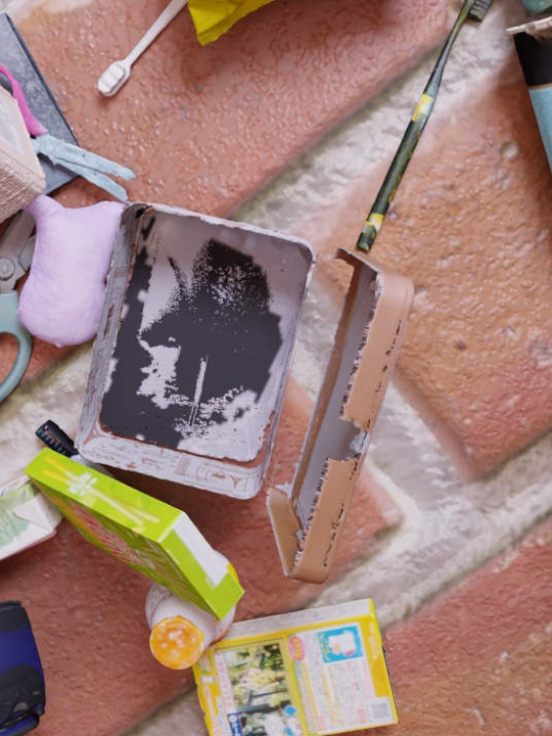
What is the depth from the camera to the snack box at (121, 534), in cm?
61.5
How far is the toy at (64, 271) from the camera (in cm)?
64.8
